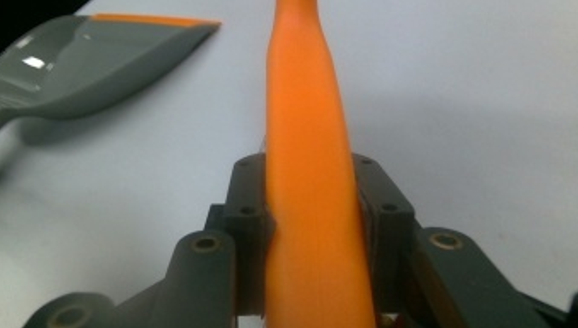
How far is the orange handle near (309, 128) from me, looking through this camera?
About 8.6 cm from the camera.

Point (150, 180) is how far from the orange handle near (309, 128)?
About 15.0 cm.

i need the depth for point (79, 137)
Around 25.6 cm.

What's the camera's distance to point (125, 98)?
26.5 cm.

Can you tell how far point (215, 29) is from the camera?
Somewhere near 29.0 cm.

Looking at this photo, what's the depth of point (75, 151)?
Roughly 24.7 cm from the viewpoint.

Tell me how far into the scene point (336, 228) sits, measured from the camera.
About 7.9 cm.

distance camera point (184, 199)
It's 19.3 cm away.

